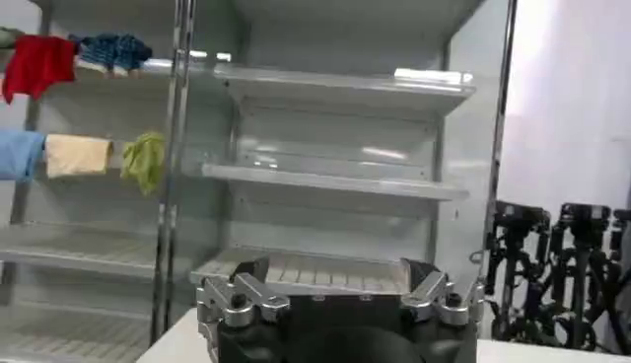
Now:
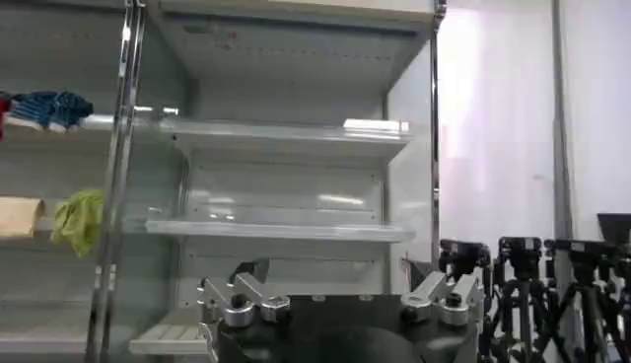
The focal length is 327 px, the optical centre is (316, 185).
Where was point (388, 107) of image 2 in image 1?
[450, 56]
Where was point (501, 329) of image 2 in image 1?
[551, 297]
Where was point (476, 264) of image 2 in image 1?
[531, 230]
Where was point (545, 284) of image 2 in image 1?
[608, 256]
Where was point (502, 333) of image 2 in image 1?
[551, 301]
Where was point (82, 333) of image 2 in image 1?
[150, 261]
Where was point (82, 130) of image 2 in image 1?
[142, 74]
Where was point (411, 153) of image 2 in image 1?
[472, 107]
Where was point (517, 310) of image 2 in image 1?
[571, 279]
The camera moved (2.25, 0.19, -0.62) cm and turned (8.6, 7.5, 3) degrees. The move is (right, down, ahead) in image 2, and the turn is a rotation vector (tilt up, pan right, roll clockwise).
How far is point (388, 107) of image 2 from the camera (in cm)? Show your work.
Match in image 1: (450, 56)
Lens distortion: small
With the camera's turn undone = (450, 56) rotated by (-8.6, -7.5, -3) degrees = (392, 109)
Shift in x = 392 - 388 = 4 px, too small to triangulate
Depth by eye ≈ 154.7 cm
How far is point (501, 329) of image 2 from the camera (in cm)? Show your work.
Match in image 1: (551, 297)
Lens distortion: small
With the camera's turn undone = (551, 297) rotated by (-8.6, -7.5, -3) degrees = (509, 332)
Shift in x = 509 - 501 = 8 px, too small to triangulate
Depth by eye ≈ 123.2 cm
